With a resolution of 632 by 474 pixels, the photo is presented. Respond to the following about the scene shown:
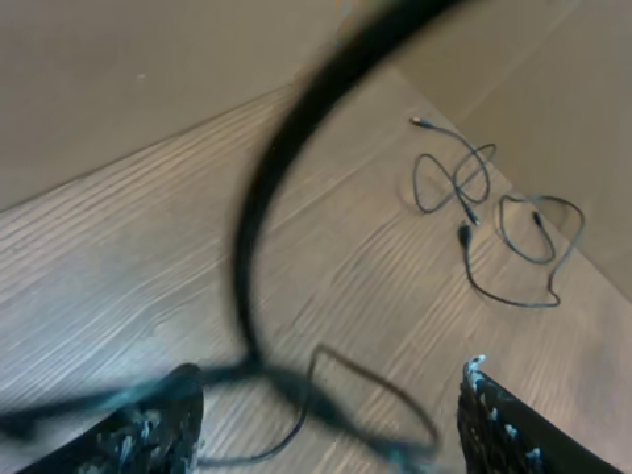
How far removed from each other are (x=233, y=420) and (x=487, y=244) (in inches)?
18.96

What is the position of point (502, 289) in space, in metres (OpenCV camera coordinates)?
(0.288, 0.080, 0.645)

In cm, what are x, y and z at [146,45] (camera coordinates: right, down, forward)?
(-15.0, -17.0, 38.6)

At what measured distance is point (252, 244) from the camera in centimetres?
50.1

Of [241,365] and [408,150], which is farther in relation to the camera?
[408,150]

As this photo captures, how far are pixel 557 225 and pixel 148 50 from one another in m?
0.749

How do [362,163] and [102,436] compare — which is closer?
[102,436]

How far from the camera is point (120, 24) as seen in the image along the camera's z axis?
34.8 cm

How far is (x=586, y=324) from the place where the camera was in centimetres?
68.9

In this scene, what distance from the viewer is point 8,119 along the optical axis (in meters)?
0.338

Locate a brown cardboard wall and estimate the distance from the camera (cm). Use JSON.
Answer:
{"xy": [599, 119], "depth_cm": 66.4}

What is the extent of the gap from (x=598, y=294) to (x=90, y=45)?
0.840m

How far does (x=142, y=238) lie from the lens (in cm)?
45.1

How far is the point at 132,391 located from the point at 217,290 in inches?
4.91

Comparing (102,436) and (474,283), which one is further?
(474,283)

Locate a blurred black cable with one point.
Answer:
(260, 224)

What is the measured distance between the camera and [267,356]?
443mm

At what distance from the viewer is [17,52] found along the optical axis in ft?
0.991

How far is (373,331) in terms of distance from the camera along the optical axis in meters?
0.510
